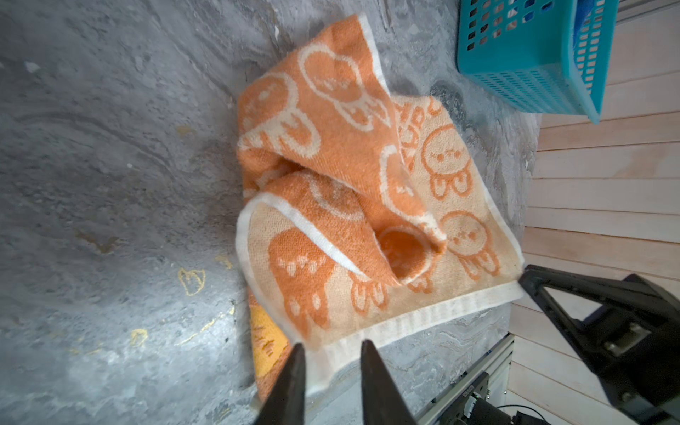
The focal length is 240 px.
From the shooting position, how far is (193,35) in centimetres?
12.0

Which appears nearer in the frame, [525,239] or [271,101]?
[271,101]

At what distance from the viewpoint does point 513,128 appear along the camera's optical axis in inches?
17.59

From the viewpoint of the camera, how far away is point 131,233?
114 mm

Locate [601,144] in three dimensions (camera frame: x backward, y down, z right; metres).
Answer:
(-0.542, -0.159, 0.612)

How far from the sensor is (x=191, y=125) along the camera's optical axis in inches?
4.88

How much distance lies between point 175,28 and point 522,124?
23.34 inches

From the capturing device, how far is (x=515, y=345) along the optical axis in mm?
655

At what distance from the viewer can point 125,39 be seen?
0.105 metres

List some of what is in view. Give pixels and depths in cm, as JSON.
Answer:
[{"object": "orange-and-cream towel", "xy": [331, 128], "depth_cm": 11.9}]

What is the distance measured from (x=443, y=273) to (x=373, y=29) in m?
0.199

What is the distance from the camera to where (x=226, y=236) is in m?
0.142

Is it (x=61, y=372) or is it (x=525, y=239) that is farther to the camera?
(x=525, y=239)

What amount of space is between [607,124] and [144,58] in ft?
2.742

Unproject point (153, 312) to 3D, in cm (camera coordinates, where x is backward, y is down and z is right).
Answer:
(-12.3, 4.5, -9.3)

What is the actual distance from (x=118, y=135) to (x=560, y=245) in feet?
2.699

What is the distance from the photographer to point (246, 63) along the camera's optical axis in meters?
0.138

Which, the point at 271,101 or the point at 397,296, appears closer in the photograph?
the point at 271,101
